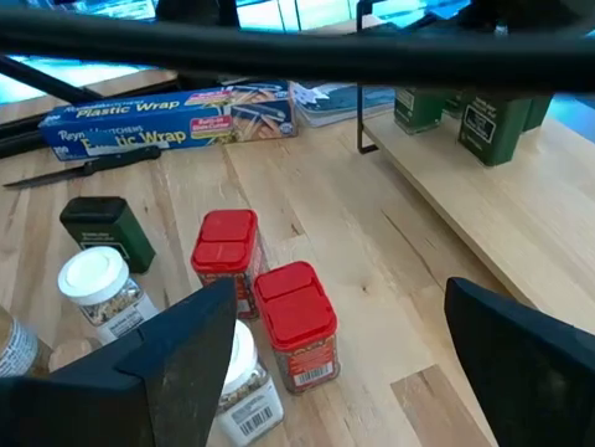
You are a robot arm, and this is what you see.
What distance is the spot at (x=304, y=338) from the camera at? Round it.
Approximately 26 cm

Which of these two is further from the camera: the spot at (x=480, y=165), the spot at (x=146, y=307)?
The spot at (x=480, y=165)

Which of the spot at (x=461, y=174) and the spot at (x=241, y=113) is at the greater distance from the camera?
The spot at (x=241, y=113)

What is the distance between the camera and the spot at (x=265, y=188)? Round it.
Approximately 49 cm

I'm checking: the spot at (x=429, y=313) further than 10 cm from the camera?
Yes

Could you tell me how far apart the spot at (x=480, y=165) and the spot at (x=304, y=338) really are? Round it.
Approximately 28 cm

